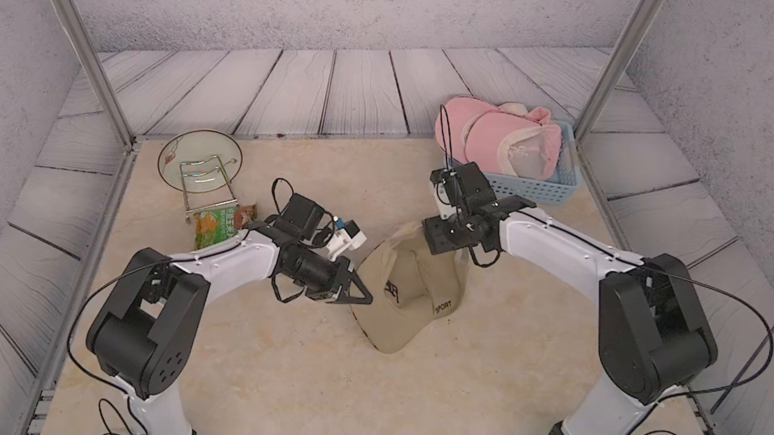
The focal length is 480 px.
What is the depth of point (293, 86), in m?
1.150
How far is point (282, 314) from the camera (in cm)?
92.7
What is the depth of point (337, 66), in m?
1.110
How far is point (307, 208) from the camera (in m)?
0.770
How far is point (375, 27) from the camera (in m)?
1.038
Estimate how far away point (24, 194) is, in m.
0.848
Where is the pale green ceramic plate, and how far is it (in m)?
(199, 160), 1.011 m
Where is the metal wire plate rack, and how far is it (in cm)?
(189, 208), 105.9 cm
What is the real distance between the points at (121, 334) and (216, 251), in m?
0.141
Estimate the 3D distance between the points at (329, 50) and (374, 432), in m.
0.765
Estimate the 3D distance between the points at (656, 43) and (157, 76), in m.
1.090
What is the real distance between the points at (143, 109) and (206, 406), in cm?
72.5
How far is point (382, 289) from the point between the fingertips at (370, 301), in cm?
4.0
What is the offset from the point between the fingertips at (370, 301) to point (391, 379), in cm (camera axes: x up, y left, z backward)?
-14.4, -3.9, -1.6
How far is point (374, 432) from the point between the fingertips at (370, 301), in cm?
21.1
